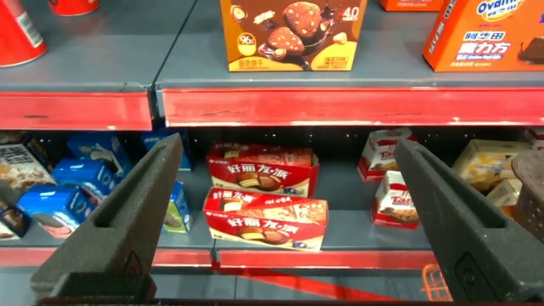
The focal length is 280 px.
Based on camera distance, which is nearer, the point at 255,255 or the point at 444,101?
the point at 444,101

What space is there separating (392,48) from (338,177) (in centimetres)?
38.6

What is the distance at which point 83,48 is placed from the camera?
1.117 feet

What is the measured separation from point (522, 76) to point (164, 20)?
17.29 inches

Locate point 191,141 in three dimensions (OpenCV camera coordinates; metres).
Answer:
(-0.199, -0.028, 0.700)

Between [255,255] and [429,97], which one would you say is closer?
[429,97]

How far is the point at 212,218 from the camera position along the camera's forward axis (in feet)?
1.719

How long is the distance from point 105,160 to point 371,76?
0.582m

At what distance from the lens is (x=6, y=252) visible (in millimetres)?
566

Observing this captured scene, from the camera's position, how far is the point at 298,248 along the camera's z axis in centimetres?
55.4

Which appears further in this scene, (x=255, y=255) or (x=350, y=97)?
(x=255, y=255)

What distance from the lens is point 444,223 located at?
89 mm

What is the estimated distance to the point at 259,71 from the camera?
0.965ft

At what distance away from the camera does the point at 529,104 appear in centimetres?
28.1

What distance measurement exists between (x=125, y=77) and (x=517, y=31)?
39.9 centimetres

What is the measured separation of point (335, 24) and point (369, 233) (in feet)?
1.481

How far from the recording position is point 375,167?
2.079 ft

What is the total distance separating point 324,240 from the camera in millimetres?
558

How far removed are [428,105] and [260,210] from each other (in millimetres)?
326

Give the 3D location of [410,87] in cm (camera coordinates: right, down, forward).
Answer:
(14.7, -6.7, 28.3)

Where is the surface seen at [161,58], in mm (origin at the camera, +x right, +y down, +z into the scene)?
(-127, -112, 322)
